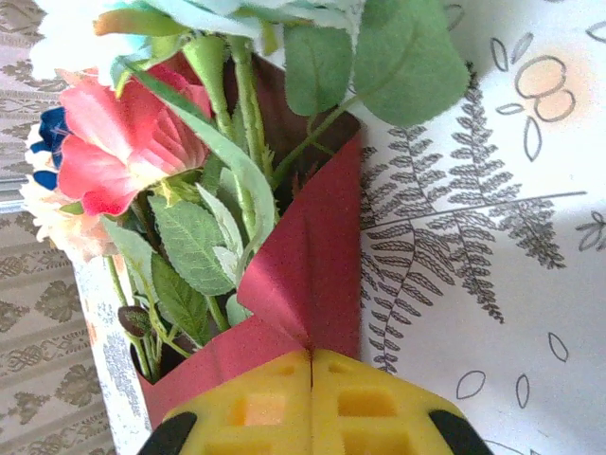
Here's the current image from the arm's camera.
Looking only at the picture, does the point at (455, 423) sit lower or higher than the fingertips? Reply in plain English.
The point at (455, 423) is lower in the picture.
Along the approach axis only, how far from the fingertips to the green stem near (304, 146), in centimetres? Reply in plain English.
Along where the gripper points, the separation between its tips and the green stem near (304, 146) is 4.7 cm.
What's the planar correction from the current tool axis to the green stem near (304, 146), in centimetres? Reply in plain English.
The sideways and vertical offset from the gripper's axis to the green stem near (304, 146) is 0.1 cm left and 4.5 cm up.
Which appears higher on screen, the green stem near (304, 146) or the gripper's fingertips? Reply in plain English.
The green stem near (304, 146) is higher in the frame.
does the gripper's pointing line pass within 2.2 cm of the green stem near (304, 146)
no
